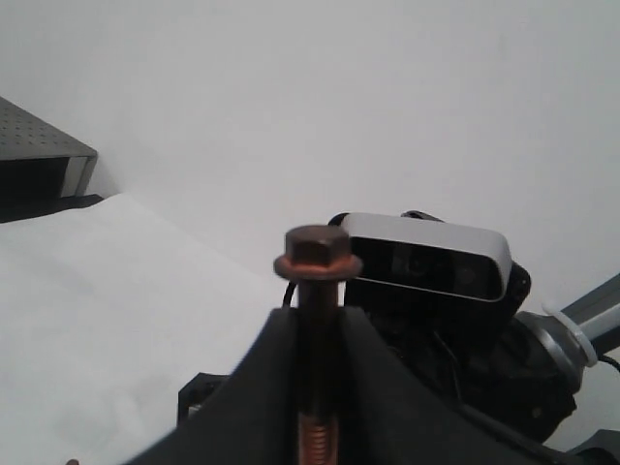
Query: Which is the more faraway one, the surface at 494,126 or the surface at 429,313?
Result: The surface at 494,126
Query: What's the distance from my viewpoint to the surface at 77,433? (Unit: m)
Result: 0.381 m
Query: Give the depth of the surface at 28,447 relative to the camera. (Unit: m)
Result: 0.351 m
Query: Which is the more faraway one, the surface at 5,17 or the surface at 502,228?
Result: The surface at 5,17
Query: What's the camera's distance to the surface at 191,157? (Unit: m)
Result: 0.784 m
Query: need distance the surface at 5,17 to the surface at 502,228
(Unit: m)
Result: 0.874 m
